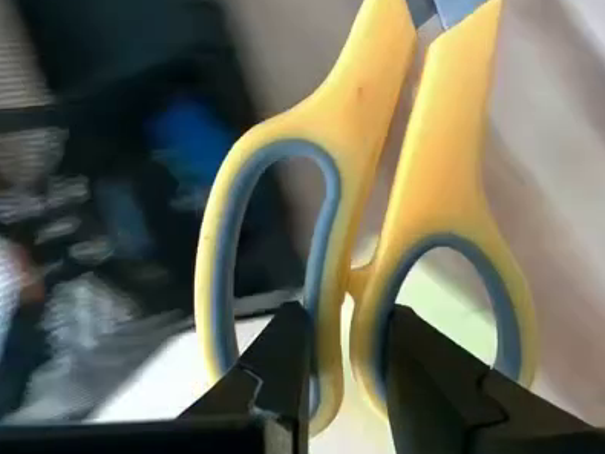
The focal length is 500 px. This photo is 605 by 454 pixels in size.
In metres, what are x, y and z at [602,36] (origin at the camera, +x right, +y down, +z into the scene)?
(0.103, -0.065, 0.167)

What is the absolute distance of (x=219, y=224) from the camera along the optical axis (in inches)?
3.97

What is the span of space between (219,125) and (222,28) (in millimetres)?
38

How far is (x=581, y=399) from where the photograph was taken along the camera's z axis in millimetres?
203

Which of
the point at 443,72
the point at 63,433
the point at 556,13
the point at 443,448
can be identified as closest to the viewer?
the point at 63,433

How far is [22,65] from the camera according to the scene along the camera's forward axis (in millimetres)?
230

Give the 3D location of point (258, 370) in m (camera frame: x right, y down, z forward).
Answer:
(-0.007, 0.021, 0.073)

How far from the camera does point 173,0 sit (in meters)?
0.201

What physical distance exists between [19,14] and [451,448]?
9.82 inches

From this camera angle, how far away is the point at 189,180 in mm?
217

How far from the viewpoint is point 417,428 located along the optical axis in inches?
3.00

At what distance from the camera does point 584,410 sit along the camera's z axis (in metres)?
0.204

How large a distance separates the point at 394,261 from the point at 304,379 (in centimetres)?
3.4

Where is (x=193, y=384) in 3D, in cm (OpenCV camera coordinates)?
(-5.7, 8.2, 25.8)

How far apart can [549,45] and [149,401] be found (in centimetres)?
25.1

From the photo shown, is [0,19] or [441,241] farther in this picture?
[0,19]

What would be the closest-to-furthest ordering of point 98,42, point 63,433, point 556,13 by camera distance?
point 63,433 → point 556,13 → point 98,42

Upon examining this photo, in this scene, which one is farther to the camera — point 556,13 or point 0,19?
point 0,19

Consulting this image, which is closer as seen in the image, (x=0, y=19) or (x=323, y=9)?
(x=323, y=9)

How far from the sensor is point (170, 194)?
221 mm

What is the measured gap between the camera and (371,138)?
0.098m

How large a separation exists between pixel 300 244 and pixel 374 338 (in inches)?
4.97

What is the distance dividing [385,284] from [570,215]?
12.4cm
